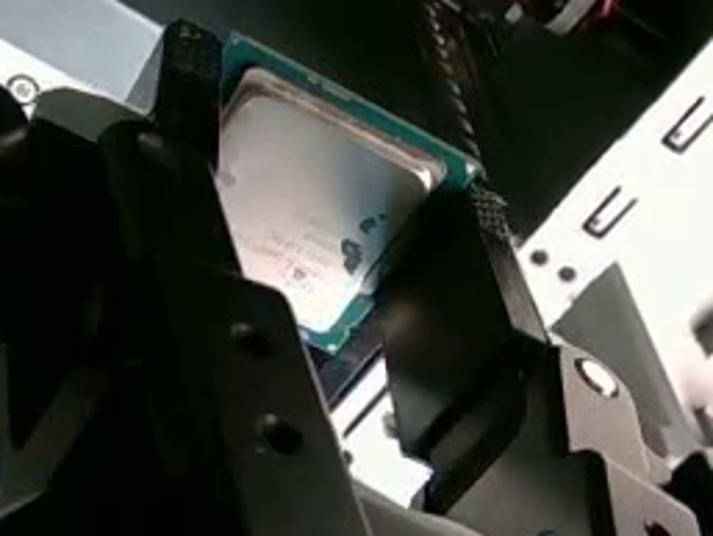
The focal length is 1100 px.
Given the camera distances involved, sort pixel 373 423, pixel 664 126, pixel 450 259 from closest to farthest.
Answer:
pixel 450 259, pixel 664 126, pixel 373 423

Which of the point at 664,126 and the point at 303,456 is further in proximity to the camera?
the point at 664,126

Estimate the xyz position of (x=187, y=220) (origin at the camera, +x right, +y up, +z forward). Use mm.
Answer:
(-16, 4, 103)

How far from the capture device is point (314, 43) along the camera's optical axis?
0.25 metres

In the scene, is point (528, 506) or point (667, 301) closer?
point (528, 506)

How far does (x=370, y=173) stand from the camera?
0.480 feet

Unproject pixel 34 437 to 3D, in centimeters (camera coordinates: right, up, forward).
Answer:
(-3.0, -1.6, 9.8)

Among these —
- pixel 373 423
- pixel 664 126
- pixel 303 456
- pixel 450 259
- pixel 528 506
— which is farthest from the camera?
pixel 373 423

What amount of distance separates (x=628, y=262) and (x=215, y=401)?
36.0 cm

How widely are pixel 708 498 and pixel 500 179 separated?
0.453 ft

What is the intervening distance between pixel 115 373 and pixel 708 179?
347 mm

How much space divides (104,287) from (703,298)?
1.205 feet

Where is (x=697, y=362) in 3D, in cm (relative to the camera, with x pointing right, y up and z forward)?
(13.4, -3.8, 45.0)

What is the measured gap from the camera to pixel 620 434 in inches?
4.67

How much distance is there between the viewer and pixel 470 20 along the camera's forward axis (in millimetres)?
347

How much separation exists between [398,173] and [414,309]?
0.02 metres

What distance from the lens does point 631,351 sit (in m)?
0.34

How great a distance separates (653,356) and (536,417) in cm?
22.9

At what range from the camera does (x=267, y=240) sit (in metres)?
0.15

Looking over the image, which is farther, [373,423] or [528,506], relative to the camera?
[373,423]

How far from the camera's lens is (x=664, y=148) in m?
0.21

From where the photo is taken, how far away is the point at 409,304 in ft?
0.49

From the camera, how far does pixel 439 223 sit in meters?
0.15
